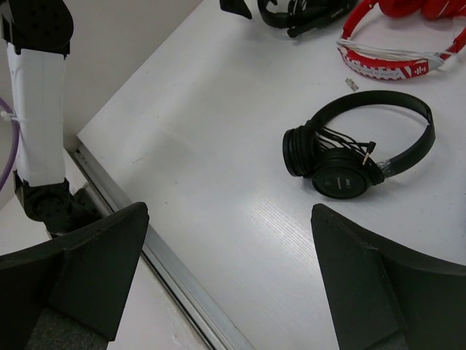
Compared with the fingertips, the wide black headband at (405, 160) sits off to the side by nineteen centimetres right.
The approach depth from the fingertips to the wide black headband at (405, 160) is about thirteen centimetres.
